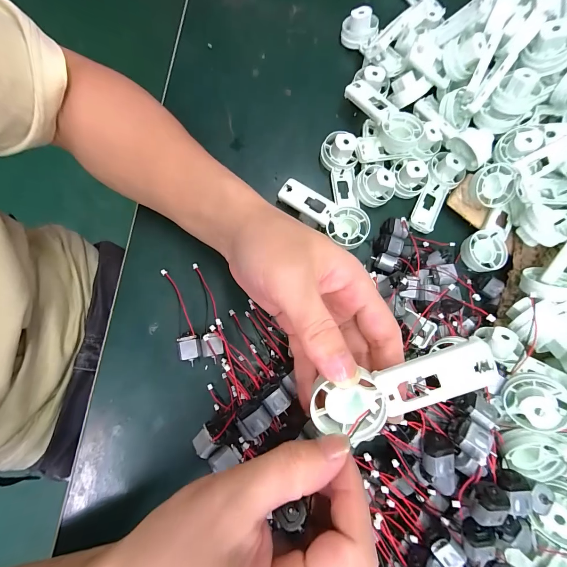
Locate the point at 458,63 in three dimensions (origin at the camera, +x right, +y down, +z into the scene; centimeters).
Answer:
(17.3, -21.8, 29.4)

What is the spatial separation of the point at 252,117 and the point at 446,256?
0.832 feet

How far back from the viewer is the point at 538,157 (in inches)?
10.90

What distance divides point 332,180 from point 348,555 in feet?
0.947

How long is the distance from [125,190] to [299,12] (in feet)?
0.983

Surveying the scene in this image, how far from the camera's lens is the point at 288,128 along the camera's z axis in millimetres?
340

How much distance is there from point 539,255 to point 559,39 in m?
0.190

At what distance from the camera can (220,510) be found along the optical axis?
0.415ft

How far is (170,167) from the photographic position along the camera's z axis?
0.216 meters

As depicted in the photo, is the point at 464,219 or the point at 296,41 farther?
the point at 296,41

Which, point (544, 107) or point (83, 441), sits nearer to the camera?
point (83, 441)

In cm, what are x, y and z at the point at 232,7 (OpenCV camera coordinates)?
(-5.7, -31.2, 33.6)

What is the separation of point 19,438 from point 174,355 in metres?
0.262

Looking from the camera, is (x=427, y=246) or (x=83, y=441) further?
(x=427, y=246)

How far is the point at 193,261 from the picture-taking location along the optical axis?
0.275m

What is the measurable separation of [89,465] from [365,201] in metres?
0.340

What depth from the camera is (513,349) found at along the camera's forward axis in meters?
0.241

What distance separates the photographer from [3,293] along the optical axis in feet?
0.845

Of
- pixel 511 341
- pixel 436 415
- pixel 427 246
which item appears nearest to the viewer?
pixel 436 415

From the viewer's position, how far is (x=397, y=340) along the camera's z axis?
0.555 ft

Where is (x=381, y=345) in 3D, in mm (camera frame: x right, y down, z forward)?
(56, 36, 170)

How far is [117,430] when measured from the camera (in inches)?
9.91

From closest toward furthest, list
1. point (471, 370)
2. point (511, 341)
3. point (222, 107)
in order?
point (471, 370) < point (511, 341) < point (222, 107)
